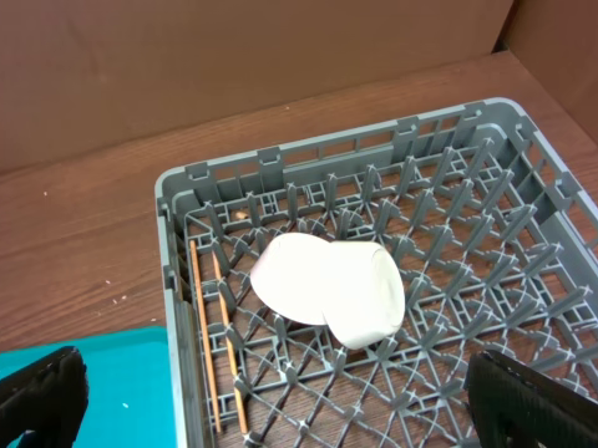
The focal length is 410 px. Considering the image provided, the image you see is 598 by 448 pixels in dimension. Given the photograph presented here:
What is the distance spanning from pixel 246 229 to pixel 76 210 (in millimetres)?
274

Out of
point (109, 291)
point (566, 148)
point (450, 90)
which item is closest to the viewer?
point (109, 291)

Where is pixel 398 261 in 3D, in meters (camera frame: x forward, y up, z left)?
(0.519, -0.048, -0.124)

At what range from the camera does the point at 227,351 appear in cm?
47.9

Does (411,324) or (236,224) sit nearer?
(411,324)

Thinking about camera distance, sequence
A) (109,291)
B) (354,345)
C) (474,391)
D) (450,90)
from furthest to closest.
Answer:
(450,90)
(109,291)
(354,345)
(474,391)

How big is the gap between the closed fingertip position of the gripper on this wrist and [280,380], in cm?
40.1

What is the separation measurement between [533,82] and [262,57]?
18.25 inches

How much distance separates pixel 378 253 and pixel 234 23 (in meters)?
0.375

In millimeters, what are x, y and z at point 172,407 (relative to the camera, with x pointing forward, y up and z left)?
(456, -211, 146)

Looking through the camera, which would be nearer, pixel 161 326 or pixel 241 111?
pixel 161 326

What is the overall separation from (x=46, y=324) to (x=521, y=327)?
595 mm

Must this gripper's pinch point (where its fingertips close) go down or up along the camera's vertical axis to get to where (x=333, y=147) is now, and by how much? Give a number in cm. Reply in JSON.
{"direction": "up", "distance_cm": 13.8}

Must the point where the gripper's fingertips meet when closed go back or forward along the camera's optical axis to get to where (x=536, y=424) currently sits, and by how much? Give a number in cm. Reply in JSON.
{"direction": "back", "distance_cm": 2.1}

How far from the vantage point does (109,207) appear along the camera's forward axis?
607 mm

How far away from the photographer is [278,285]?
423mm

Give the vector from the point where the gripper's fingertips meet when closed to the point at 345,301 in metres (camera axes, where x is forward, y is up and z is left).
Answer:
(0.304, -0.042, -0.051)

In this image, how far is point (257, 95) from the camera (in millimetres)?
672

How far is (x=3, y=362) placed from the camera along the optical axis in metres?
0.484

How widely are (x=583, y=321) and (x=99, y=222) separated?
0.649 metres

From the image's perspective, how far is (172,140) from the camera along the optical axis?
67.1 centimetres

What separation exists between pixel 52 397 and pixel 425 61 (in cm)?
76.3

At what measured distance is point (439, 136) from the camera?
57.5 centimetres

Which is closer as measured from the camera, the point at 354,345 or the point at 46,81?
the point at 354,345

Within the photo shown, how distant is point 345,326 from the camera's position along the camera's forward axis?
399mm

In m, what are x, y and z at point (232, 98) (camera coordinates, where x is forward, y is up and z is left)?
(0.662, 0.207, 0.111)

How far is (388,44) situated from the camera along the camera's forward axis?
661 millimetres
